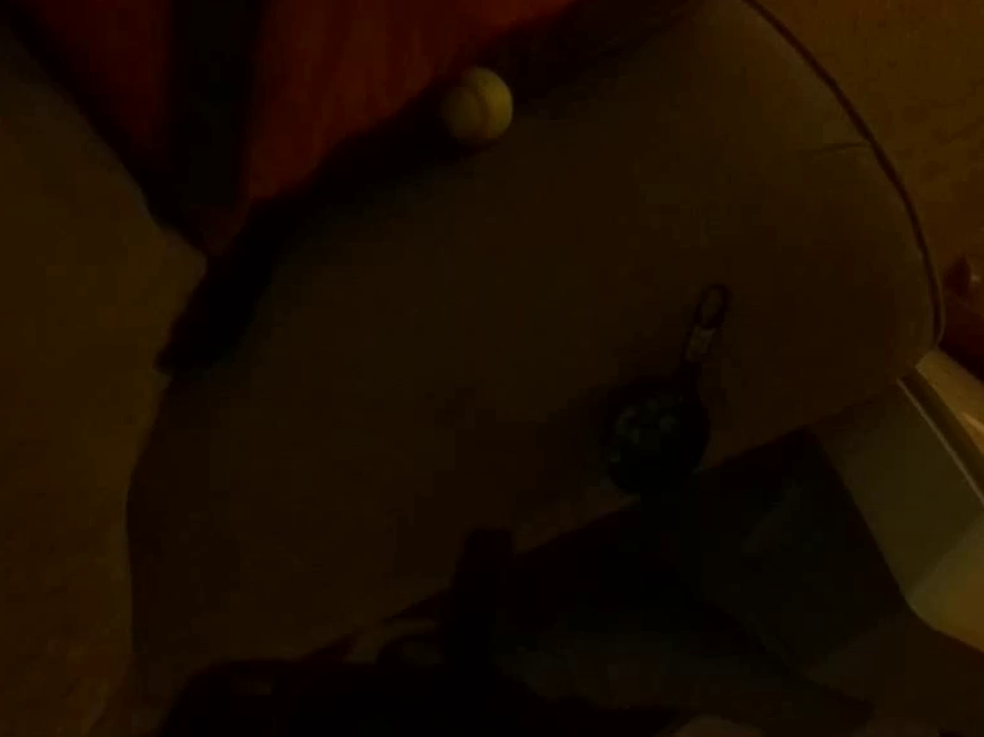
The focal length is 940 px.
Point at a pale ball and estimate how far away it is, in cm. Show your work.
Location: (477, 106)
Opposite edges: (450, 136), (505, 82)
Size in pixels = sqrt((505 - 450)^2 + (136 - 82)^2) = 77 px
True size ≈ 6.2 cm
Depth = focal length * true size / size in pixels = 940 * 6.2 / 77 = 75.7 cm
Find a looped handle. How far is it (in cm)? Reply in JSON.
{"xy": [709, 313], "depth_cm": 70.1}
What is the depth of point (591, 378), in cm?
70.5
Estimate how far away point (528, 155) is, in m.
0.766
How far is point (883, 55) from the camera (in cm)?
133.9
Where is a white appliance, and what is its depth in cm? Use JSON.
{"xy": [934, 512], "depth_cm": 79.9}
